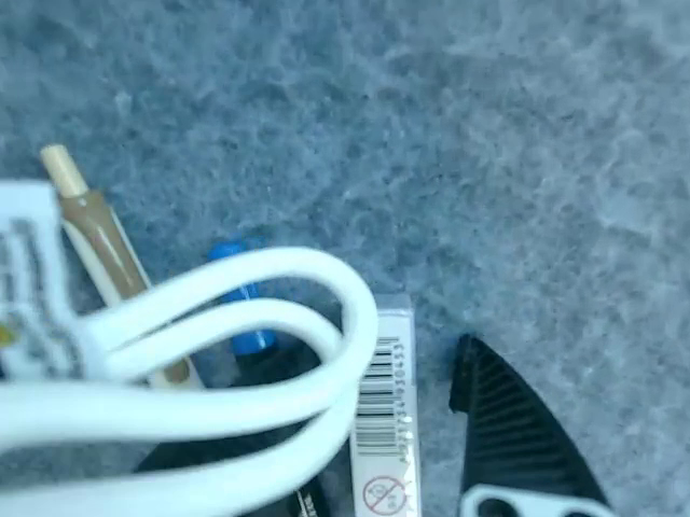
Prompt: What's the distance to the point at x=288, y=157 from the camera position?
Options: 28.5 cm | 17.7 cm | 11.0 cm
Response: 11.0 cm

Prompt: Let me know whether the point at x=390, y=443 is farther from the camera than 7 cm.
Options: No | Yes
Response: Yes

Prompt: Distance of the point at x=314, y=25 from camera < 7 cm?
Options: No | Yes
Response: No

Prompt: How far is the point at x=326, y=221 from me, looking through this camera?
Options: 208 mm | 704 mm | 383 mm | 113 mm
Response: 113 mm

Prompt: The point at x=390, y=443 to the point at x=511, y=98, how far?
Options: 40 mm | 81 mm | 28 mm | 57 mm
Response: 81 mm

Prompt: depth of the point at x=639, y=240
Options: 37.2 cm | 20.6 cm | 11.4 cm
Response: 11.4 cm

